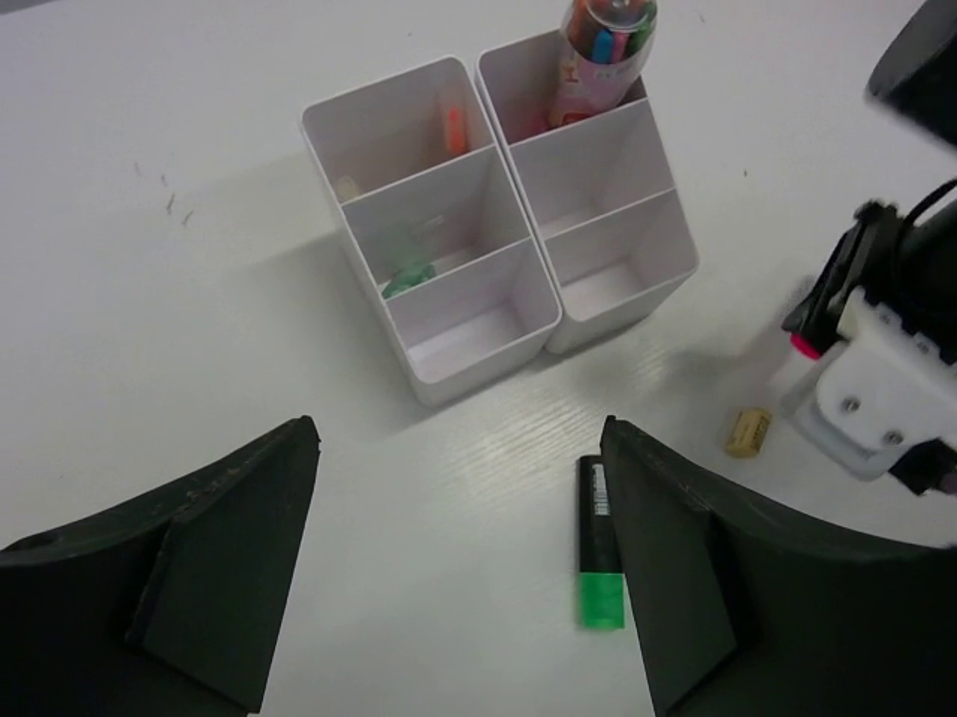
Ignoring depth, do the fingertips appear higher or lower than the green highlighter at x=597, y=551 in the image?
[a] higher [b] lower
a
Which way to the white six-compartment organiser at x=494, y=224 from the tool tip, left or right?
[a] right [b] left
a
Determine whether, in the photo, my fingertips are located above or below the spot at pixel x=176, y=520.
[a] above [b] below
a
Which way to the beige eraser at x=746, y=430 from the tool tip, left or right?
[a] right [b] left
a
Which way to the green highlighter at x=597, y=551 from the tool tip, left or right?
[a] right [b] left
a
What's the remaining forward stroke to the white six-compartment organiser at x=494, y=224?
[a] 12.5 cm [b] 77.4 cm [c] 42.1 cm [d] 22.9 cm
d
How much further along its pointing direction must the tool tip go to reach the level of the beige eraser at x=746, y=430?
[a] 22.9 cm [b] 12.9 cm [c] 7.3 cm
b
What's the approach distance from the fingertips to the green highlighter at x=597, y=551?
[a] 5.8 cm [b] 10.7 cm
a
